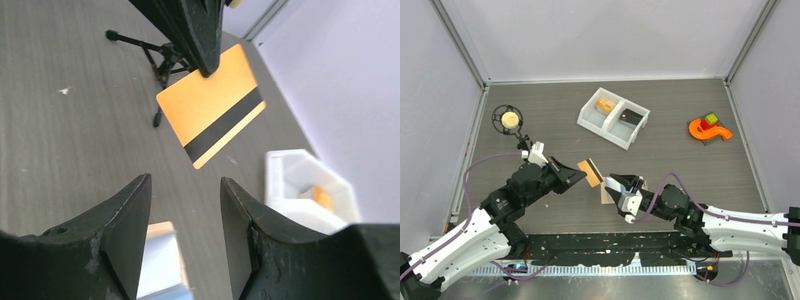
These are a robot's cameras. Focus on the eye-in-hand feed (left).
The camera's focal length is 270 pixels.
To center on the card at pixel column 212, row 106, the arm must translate right.
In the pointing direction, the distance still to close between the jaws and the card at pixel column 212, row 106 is 0.053 m.
